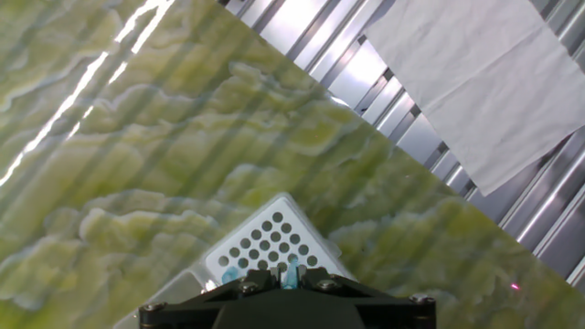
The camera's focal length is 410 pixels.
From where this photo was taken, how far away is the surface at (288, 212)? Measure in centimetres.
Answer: 31.2 cm.
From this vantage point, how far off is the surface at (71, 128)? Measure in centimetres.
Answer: 37.0 cm.
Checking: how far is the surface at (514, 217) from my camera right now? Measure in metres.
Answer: 0.369 m.
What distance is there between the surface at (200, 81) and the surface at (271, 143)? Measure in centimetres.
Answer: 8.4 cm.
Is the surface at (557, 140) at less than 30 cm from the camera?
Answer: Nope.
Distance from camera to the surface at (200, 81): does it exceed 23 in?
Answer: Nope.
